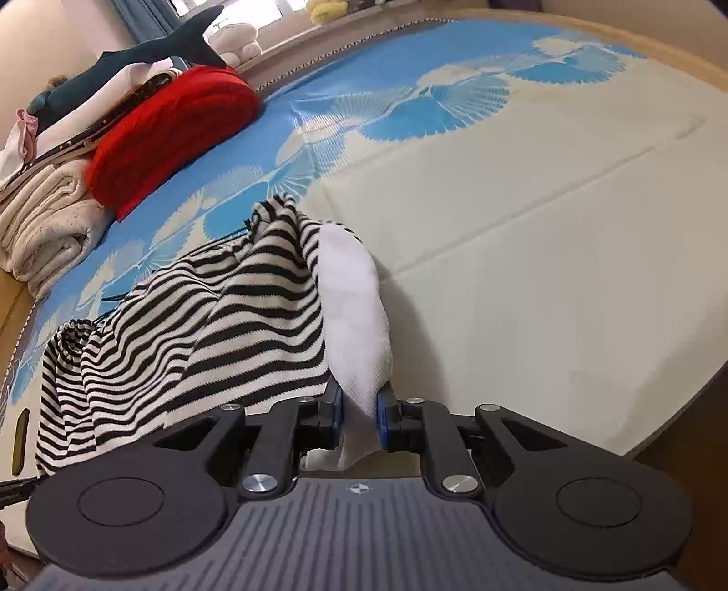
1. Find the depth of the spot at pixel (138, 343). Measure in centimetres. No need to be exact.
28 cm, roughly.
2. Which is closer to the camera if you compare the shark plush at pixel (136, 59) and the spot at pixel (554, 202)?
That's the spot at pixel (554, 202).
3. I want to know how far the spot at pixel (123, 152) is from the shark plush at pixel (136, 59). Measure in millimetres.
Estimated: 359 mm.
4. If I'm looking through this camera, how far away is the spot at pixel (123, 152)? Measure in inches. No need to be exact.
Estimated at 29 in.
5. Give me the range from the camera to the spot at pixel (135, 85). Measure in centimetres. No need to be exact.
It's about 70 cm away.
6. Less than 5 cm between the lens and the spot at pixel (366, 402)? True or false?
false
